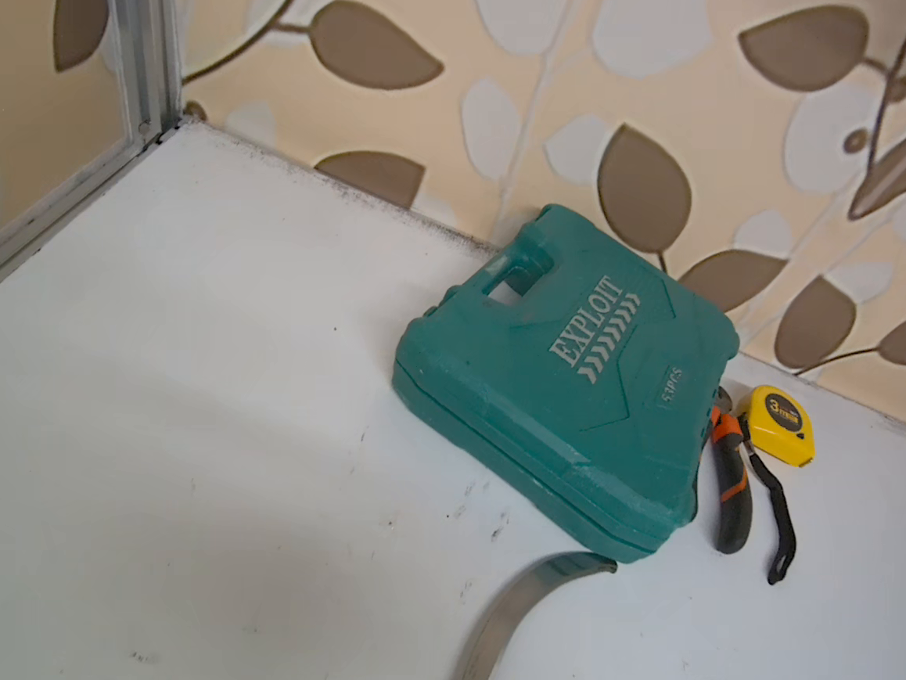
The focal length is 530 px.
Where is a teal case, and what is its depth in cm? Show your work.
Position in the image: (563, 381)
Edge pixels: (465, 282), (698, 464)
Size in the image = sqrt((698 - 465)^2 + (464 - 282)^2) = 296 px
True size: about 17.9 cm
Depth = focal length * true size / size in the image = 530 * 17.9 / 296 = 32.1 cm
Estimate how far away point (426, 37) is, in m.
0.411
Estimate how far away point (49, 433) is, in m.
0.264
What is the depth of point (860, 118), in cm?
39.4
